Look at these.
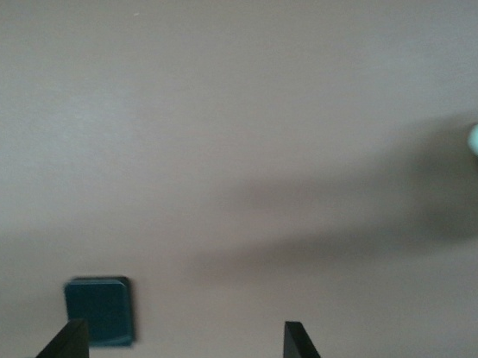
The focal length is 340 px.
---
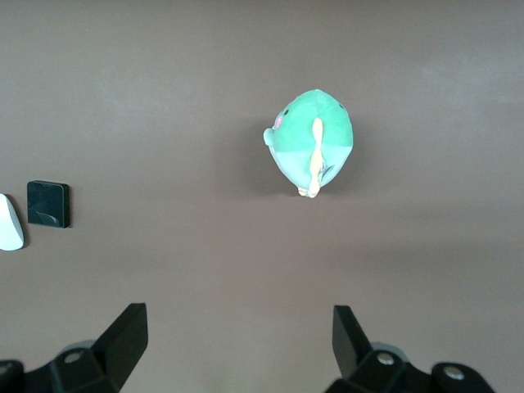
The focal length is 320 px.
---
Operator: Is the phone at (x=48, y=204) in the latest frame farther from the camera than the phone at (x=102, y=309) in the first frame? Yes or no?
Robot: Yes.
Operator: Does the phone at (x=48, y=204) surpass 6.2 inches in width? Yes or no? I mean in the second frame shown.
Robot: No.
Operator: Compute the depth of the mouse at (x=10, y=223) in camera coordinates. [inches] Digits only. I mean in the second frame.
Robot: 23.8
